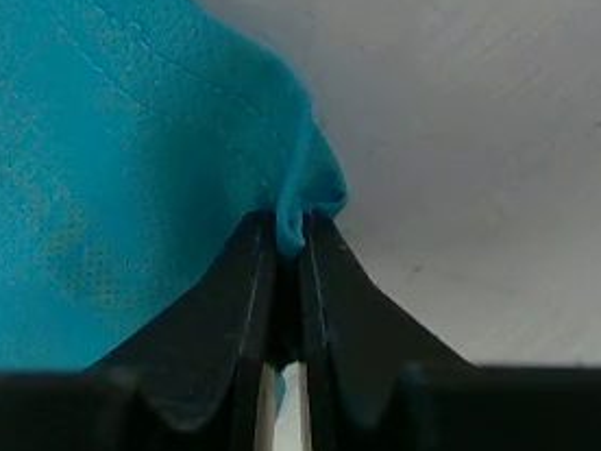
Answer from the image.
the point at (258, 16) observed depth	135 mm
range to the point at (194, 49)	129 mm
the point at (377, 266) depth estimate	154 mm
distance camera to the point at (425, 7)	134 mm
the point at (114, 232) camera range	141 mm
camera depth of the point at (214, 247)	144 mm
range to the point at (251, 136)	136 mm
